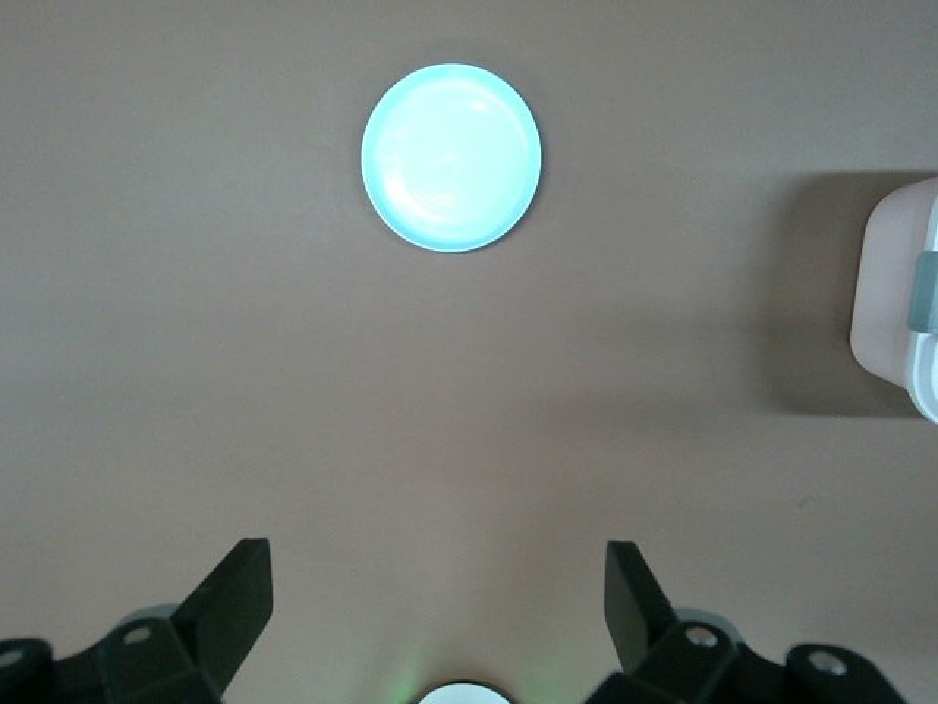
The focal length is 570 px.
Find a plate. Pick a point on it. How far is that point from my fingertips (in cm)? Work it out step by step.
Where the fingertips would meet: at (437, 573), depth ≈ 16.4 cm
Plate: at (450, 145), depth ≈ 59.0 cm
Forward = object depth − fingertip depth = 59.0 − 16.4 = 42.6 cm
Right of the fingertips ≈ -1.4 cm
Down from the fingertips ≈ -28.3 cm
Distance = √(forward² + right² + down²) = √(42.6² + (-1.4)² + (-28.3)²) = 51.2 cm
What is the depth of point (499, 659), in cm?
70.9
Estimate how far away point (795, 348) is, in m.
0.614
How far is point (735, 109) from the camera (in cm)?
57.2
